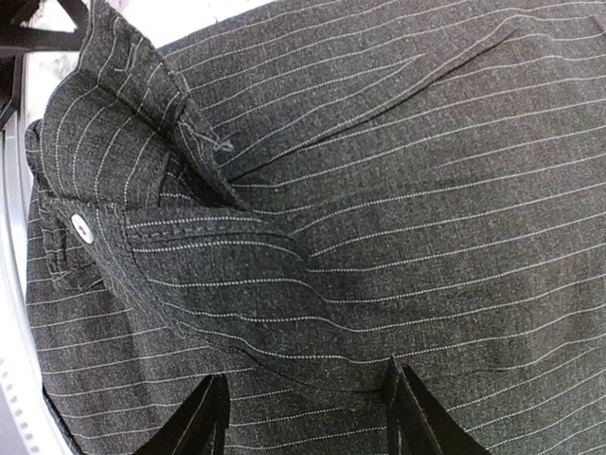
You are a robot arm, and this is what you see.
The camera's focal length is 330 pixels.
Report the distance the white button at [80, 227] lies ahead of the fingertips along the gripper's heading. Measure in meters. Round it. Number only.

0.02

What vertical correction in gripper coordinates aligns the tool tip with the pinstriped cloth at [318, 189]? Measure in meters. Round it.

0.05 up

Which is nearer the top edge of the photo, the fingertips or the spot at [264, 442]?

the fingertips

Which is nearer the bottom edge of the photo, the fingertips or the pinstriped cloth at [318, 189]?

the fingertips

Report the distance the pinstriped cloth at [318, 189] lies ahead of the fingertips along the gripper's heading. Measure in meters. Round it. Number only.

0.05

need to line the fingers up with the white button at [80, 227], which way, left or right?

left

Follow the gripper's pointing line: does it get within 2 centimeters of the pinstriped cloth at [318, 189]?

nope

